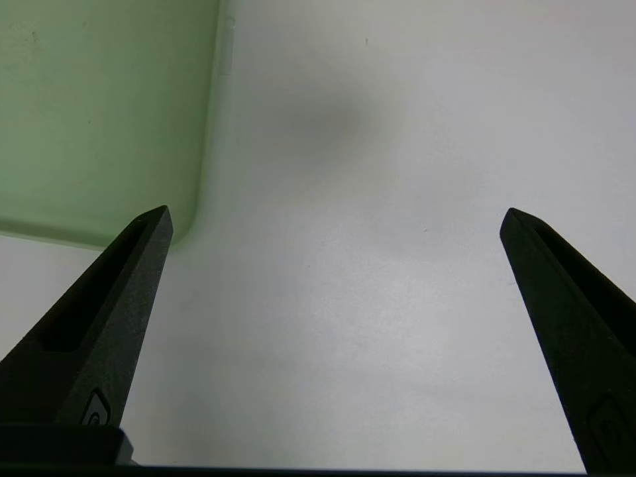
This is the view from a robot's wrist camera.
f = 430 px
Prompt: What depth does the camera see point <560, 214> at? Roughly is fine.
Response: 260 millimeters

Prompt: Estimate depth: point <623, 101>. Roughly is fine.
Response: 249 millimeters

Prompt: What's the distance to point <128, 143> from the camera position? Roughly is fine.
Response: 247 millimeters

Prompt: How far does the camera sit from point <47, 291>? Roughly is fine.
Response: 265 millimeters

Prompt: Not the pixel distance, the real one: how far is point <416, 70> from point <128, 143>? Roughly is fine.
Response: 171 millimeters

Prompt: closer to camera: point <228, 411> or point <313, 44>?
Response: point <313, 44>

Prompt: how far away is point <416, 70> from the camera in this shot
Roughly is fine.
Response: 244 millimeters

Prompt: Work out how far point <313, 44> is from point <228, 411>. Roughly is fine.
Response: 234 millimeters

